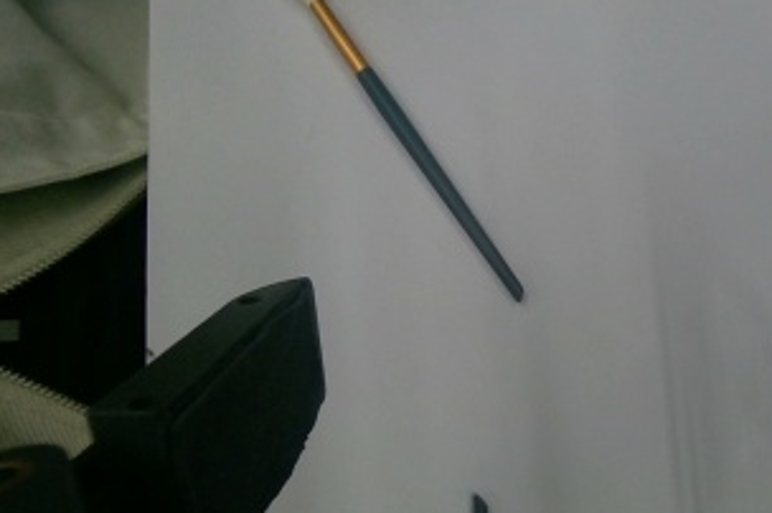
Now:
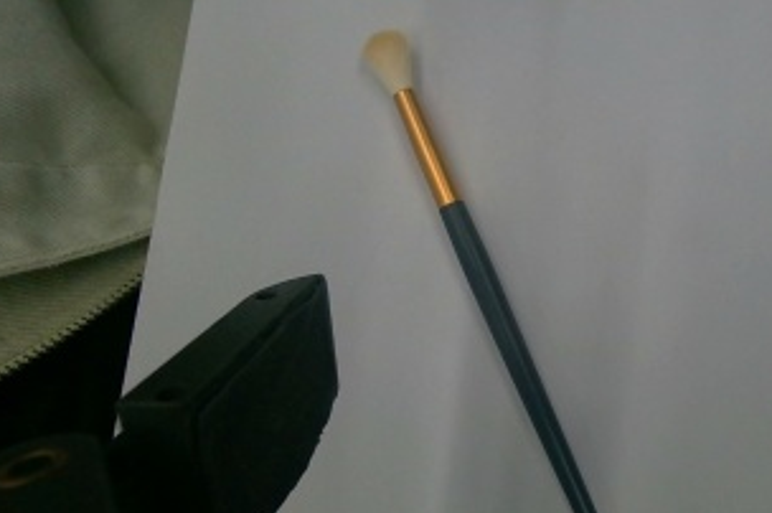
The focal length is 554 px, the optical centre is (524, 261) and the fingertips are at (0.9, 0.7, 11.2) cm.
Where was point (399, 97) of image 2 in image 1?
[314, 5]
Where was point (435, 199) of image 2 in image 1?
[352, 69]
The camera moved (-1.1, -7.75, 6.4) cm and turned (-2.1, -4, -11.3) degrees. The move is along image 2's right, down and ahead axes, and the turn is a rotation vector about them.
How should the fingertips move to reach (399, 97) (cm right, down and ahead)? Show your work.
Match in image 1: (314, 5)
Lens distortion: small
With the camera's turn undone = (314, 5) rotated by (2.1, 4, 11.3) degrees = (409, -47)
Parallax in y = -47 − 97 = -144 px
Pixels from centre = -47 − 261 = -308 px
Depth = (focal length × move down − pixels from centre × move ahead) / parallax = (554 × (-7.75) − (-308) × 6.4) / (-144) = (-4293.5 − (-1971.2)) / (-144) = -2322.3 / (-144) = 16.1 cm
Right of the camera = (x − centre x) × depth / focal length = (399 − 524) × 16.1 / 554 = -3.6 cm
Down from the camera = (y − centre y) × depth / focal length = (97 − 261) × 16.1 / 554 = -4.8 cm
Offset = (right, down, depth) − fingertips = (-3.6, -4.8, 16.1) − (0.9, 0.7, 11.2) = (-4.5, -5.5, 4.9) cm
Between the fingers? no
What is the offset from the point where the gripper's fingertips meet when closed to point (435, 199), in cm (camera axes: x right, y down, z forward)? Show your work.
Match in image 1: (352, 69)
Lens distortion: small
With the camera's turn undone = (352, 69) rotated by (2.1, 4, 11.3) degrees = (434, 23)
Parallax in y = 23 − 199 = -176 px
Pixels from centre = 23 − 261 = -238 px
Depth = (focal length × move down − pixels from centre × move ahead) / parallax = (554 × (-7.75) − (-238) × 6.4) / (-176) = (-4293.5 − (-1523.2)) / (-176) = -2770.3 / (-176) = 15.7 cm
Right of the camera = (x − centre x) × depth / focal length = (435 − 524) × 15.7 / 554 = -2.5 cm
Down from the camera = (y − centre y) × depth / focal length = (199 − 261) × 15.7 / 554 = -1.8 cm
Offset = (right, down, depth) − fingertips = (-2.5, -1.8, 15.7) − (0.9, 0.7, 11.2) = (-3.4, -2.5, 4.5) cm
Between the fingers? no
